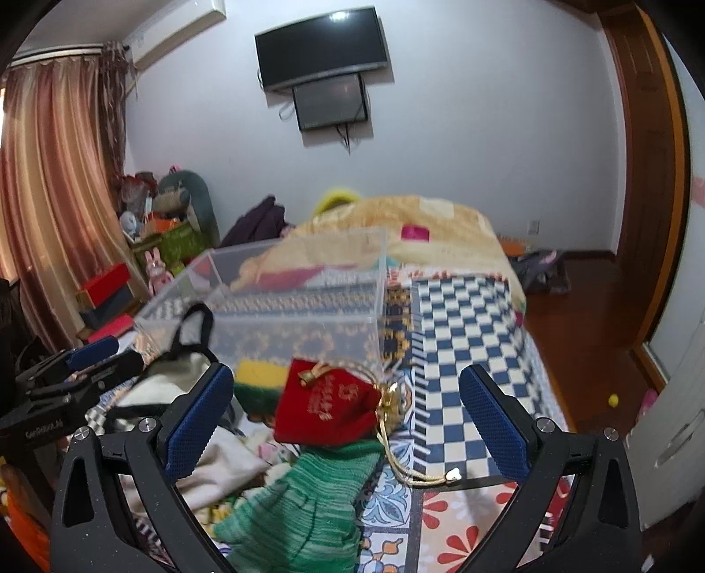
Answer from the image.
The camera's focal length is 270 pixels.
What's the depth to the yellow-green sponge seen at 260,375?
About 19.7 centimetres from the camera.

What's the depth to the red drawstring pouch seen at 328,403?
About 16.1 centimetres from the camera.

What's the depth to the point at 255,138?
About 146.0 centimetres from the camera.

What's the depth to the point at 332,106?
About 125.0 centimetres from the camera.

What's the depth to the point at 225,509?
About 11.6 centimetres from the camera.

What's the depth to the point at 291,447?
About 17.5 centimetres from the camera.

